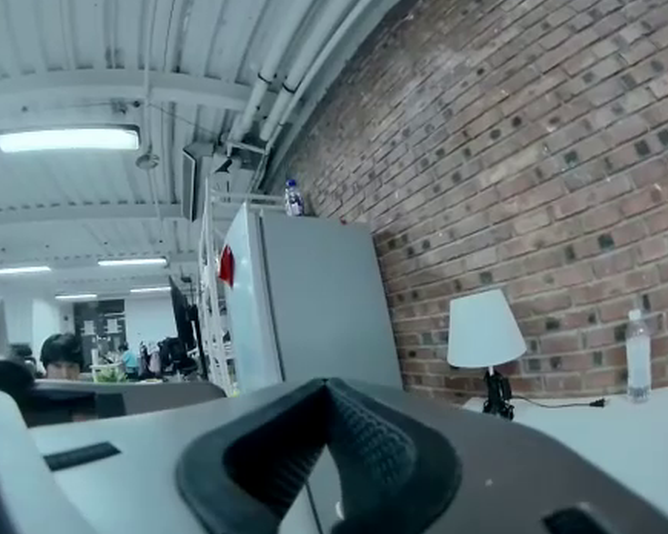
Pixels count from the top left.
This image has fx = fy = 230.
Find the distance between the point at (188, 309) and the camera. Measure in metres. 2.23
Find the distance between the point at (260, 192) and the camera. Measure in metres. 2.30
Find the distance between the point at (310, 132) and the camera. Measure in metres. 1.52
